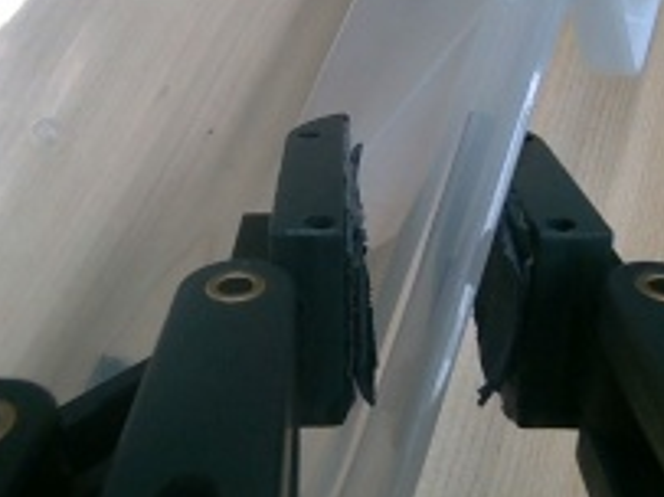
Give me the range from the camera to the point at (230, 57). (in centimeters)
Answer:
18.1cm, roughly.
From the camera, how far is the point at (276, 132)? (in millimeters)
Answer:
It's about 179mm away.
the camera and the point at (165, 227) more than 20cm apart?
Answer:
no
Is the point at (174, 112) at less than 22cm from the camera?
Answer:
yes
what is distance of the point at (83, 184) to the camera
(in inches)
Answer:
Close to 6.6in.
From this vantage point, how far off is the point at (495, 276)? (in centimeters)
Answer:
Its depth is about 8.8cm.
